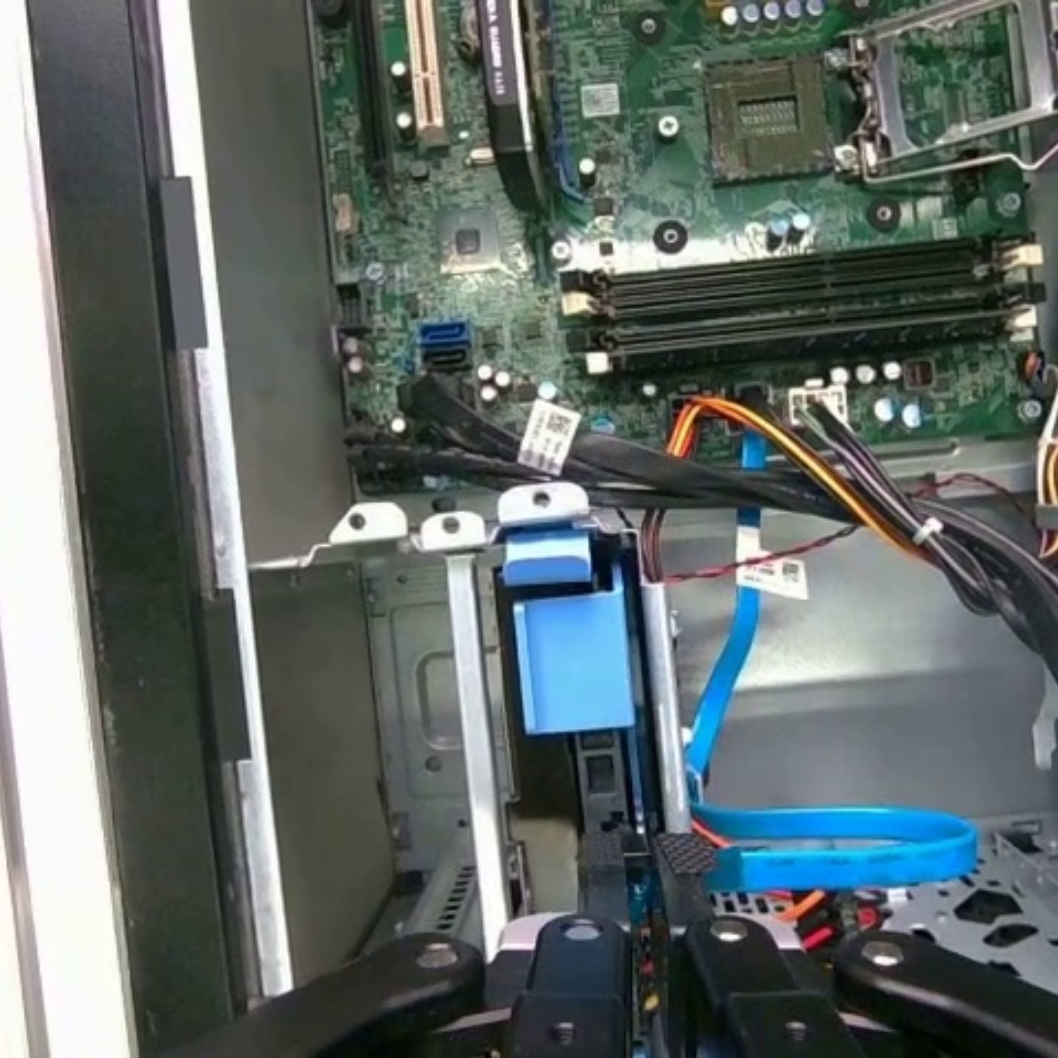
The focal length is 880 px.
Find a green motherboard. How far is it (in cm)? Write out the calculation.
Location: (688, 120)
Endpoints: (331, 222), (1026, 222)
Span in pixels = 1026 - 331 = 695 px
Real span ≈ 24.2 cm
Depth = focal length * real span / span in pixels = 880 * 24.2 / 695 = 30.6 cm
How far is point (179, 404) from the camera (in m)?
0.157
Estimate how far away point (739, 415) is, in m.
0.268
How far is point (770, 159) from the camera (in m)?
0.303
